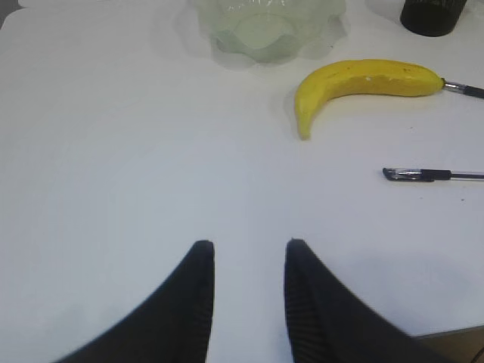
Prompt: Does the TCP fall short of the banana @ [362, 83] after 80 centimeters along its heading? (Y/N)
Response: N.

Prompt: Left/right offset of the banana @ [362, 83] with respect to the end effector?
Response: Just about 5.6 inches right.

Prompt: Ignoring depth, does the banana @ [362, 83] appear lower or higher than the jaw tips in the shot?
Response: The banana @ [362, 83] is higher in the shot.

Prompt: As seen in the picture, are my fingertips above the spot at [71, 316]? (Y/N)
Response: Y.

